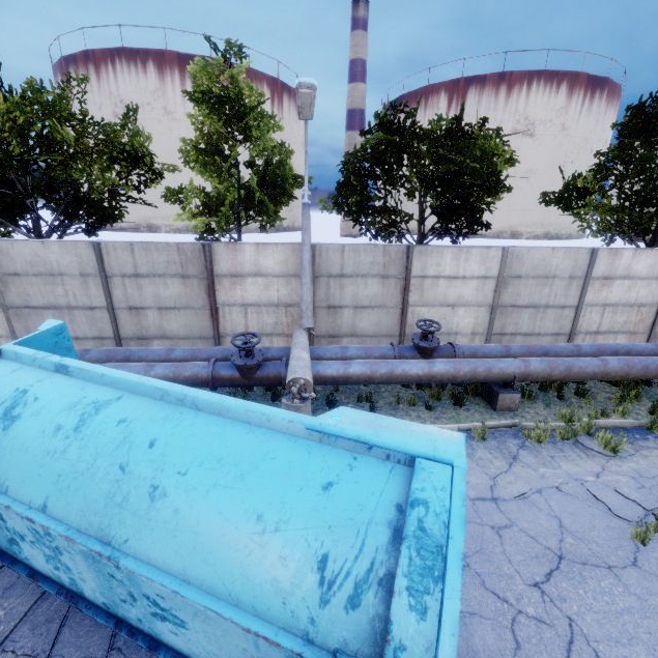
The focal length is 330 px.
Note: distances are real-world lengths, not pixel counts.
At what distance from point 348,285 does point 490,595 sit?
299 inches

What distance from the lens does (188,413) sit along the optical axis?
323cm

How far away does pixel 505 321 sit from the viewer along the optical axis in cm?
1078

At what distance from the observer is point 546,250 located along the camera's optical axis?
33.1 feet

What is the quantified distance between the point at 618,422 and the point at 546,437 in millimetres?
2108

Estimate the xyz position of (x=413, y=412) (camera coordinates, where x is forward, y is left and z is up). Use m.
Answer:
(8.11, -2.07, -2.06)

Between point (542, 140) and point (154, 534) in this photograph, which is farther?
point (542, 140)

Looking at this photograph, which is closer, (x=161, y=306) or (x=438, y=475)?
(x=438, y=475)

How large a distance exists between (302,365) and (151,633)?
4.20 m

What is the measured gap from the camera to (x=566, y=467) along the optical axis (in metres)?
6.43

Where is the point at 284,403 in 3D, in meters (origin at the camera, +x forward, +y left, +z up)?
(5.79, 0.78, -1.31)

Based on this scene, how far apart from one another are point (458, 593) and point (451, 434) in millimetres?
1112

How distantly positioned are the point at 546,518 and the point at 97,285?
11.6 meters

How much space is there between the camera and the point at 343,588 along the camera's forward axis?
212 cm

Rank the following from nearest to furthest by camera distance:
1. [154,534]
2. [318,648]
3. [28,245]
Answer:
1. [318,648]
2. [154,534]
3. [28,245]

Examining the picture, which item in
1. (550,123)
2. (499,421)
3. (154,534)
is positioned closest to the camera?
(154,534)

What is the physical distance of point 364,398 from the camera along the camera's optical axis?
8.54 metres

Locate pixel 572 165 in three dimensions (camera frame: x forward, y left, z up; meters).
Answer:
(68.63, -50.39, 33.85)

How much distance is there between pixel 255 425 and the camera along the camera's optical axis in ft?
10.0

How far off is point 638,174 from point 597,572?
521 inches

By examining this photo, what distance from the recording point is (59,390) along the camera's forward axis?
3.66 m

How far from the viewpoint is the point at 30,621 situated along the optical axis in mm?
3842

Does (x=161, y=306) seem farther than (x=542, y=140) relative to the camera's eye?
No
